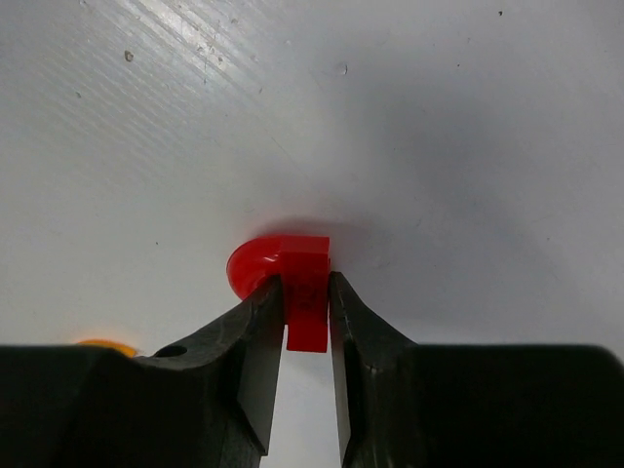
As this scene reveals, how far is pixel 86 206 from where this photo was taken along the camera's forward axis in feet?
0.470

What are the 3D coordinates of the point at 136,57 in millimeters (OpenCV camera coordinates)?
(-54, -52, 112)

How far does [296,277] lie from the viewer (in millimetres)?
131

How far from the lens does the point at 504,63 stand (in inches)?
4.14

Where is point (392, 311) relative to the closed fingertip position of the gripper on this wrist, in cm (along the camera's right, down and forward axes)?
(3.5, 1.5, 1.1)

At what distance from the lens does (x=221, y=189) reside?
0.134 metres

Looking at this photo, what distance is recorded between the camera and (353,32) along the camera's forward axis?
0.104 m

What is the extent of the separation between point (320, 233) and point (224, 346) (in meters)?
0.070

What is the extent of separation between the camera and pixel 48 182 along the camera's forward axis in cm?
13.9

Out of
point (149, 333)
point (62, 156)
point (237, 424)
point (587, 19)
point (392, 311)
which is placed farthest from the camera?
point (149, 333)

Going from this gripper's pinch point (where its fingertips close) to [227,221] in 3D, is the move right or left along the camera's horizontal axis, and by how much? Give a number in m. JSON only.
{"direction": "left", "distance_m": 0.029}

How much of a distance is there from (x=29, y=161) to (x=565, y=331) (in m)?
0.218

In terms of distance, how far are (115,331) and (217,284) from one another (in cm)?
6.5

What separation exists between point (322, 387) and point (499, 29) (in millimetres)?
168

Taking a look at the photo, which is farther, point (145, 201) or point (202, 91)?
point (145, 201)

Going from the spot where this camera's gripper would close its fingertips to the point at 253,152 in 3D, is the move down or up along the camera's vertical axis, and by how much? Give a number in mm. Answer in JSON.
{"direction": "up", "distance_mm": 45}

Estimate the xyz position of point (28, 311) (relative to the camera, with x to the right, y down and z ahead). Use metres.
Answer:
(-0.138, 0.038, 0.179)

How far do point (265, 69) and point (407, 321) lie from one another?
0.112 meters

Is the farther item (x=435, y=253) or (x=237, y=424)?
(x=435, y=253)

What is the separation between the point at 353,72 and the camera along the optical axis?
0.110m

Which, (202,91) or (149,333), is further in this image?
(149,333)

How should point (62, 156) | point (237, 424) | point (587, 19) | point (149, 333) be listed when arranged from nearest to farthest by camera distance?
point (237, 424) → point (587, 19) → point (62, 156) → point (149, 333)

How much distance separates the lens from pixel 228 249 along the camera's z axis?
0.487ft

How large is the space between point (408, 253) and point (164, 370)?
0.112 meters

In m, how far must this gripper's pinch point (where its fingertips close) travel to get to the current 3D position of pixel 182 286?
0.054

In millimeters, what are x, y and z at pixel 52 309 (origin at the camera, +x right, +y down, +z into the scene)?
(-125, 36, 177)

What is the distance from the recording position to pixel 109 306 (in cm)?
17.3
